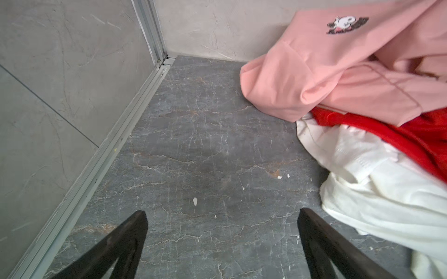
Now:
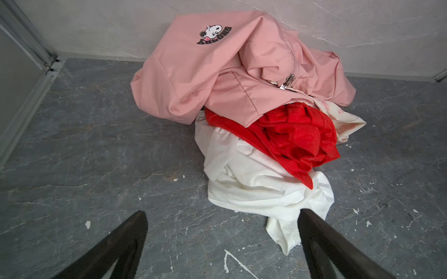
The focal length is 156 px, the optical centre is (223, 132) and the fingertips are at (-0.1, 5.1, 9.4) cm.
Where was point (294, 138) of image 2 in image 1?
out of view
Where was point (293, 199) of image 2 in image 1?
out of view
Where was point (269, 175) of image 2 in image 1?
[436, 194]
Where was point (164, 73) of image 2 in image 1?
[299, 56]
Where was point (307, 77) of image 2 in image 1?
out of view
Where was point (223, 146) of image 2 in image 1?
[367, 144]
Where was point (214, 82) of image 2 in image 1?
[341, 75]
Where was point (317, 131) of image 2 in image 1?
out of view
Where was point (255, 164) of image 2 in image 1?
[412, 175]
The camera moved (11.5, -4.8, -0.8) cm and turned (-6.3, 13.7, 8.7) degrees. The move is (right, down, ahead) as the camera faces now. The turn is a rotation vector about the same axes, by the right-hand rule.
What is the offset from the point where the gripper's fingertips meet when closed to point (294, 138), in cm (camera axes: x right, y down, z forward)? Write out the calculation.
Same point in image 1: out of view, so can't triangulate
Depth: about 20.8 cm
Right of the camera = (x - centre x) * depth / focal length = (294 - 223) * 20.8 / 156 = 9.5 cm
Down from the camera = (y - centre y) * depth / focal length = (138 - 132) * 20.8 / 156 = 0.8 cm
Offset = (right, down, depth) - fingertips = (9.5, 0.8, 20.8) - (-0.1, 5.1, 9.4) = (9.6, -4.3, 11.4) cm
If I closed now, would that point be between the fingertips? no
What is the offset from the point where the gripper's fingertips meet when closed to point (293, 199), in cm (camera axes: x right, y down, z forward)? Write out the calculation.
Same point in image 1: out of view, so can't triangulate
Depth: about 22.7 cm
Right of the camera: about 10.3 cm
Down from the camera: about 9.1 cm
Offset = (right, down, depth) - fingertips = (10.3, 9.1, 22.7) - (-0.1, 5.1, 9.4) = (10.4, 4.0, 13.3) cm
If I closed now, would that point be between the fingertips? no
